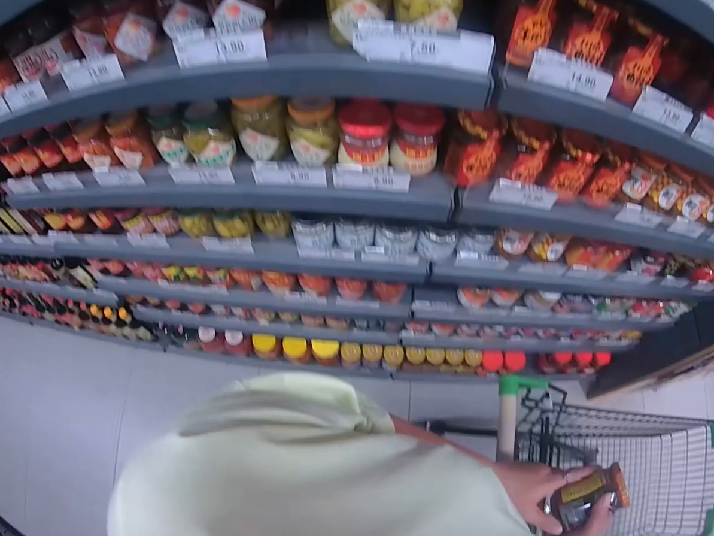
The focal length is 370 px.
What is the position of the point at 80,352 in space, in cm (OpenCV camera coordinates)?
(-124.5, 37.8, 129.1)

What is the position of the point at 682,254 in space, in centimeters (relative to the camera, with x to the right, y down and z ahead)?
(70.5, -3.4, 56.6)

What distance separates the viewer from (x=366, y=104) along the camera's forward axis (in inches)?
17.17

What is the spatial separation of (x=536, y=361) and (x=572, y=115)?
1.027 meters

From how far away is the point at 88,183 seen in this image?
49.0 cm

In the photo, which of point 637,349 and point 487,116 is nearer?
point 487,116

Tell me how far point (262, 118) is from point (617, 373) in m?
1.519

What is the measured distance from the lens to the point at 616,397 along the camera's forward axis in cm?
127.8

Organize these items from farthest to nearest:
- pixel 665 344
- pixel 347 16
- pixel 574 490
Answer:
pixel 665 344
pixel 574 490
pixel 347 16

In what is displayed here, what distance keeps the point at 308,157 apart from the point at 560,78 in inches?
12.77

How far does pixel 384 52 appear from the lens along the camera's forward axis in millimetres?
309

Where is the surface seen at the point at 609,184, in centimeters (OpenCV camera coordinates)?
(37.0, -12.3, 43.9)

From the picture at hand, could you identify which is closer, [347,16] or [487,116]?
[347,16]

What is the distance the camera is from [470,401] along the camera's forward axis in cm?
121.1

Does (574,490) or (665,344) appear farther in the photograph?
(665,344)

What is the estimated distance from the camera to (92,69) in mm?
302

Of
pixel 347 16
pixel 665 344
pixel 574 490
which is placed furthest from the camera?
pixel 665 344

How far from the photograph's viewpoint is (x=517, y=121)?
41.0 cm

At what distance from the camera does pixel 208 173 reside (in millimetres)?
477

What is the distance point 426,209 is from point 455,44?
0.822 feet

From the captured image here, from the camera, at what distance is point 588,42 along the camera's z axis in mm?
270

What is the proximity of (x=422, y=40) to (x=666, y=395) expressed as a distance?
6.250 feet

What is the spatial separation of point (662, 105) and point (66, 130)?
2.733 ft
